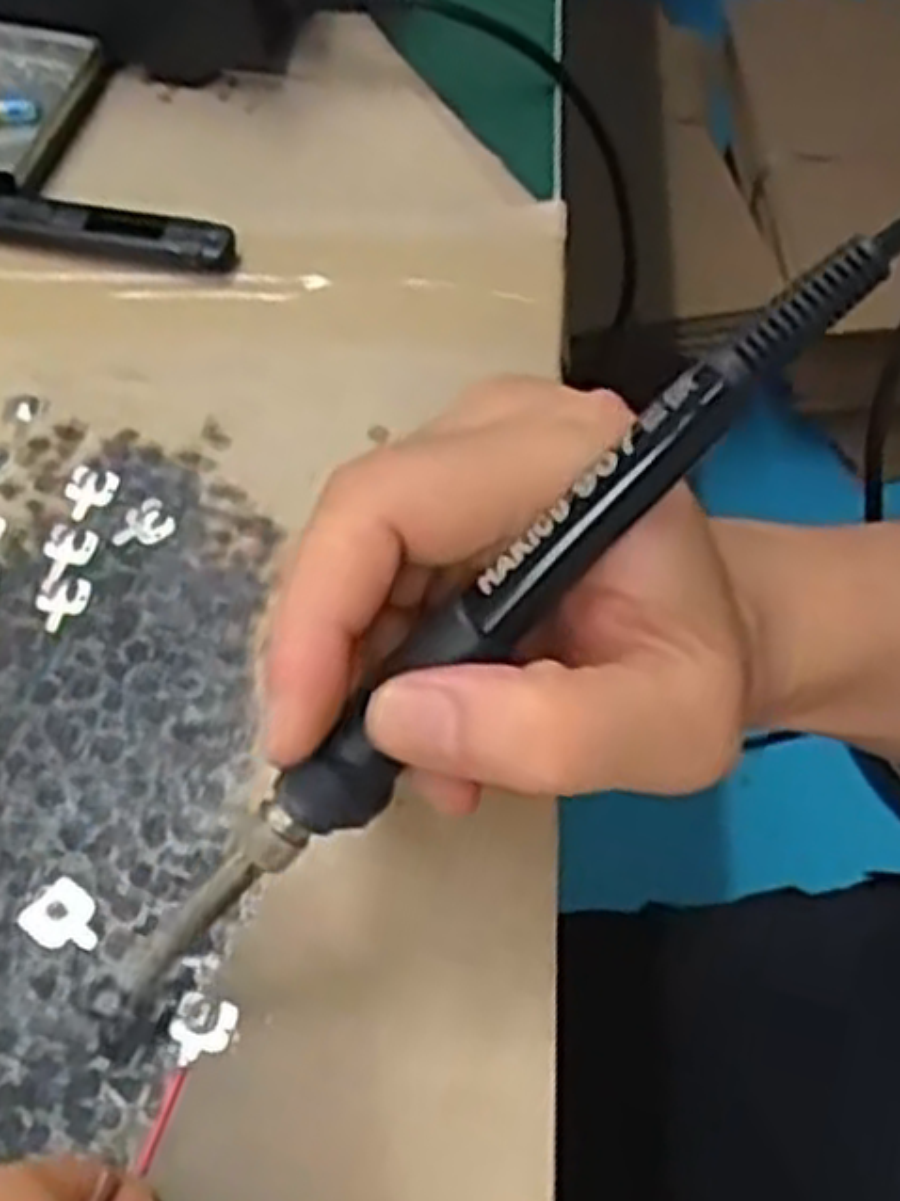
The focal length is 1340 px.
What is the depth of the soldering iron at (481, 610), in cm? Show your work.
Opposite edges: (842, 244), (130, 1005)
Physical size across the line of sight: about 19.1 cm
Size in the image = sqrt((842 - 130)^2 + (1005 - 244)^2) = 1042 px
Depth = focal length * physical size / size in the image = 1340 * 19.1 / 1042 = 24.6 cm
